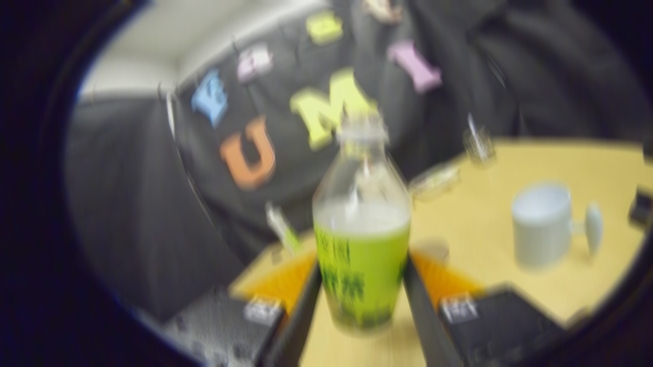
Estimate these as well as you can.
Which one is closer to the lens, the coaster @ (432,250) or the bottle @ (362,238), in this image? the bottle
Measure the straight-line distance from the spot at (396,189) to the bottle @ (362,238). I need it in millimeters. 37 mm
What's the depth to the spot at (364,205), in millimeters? 105 mm
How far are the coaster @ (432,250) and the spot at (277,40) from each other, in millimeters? 1303 mm
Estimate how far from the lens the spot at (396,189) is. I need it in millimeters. 109 mm
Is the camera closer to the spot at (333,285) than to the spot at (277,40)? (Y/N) Y
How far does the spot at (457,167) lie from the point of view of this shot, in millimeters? 650 mm
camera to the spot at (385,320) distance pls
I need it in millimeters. 118 mm
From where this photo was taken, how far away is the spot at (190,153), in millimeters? 943 mm
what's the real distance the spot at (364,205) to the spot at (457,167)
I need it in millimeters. 730 mm
